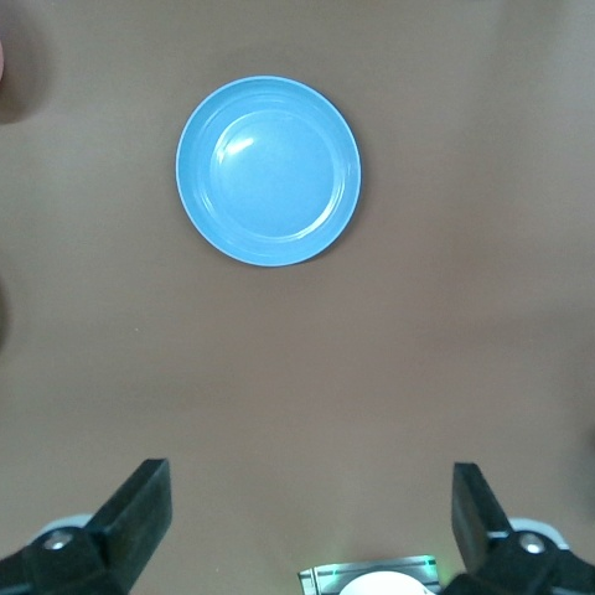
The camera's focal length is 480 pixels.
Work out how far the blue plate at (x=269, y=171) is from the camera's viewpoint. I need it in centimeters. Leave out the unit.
52.8
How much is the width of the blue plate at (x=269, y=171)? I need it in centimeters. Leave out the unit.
20.1
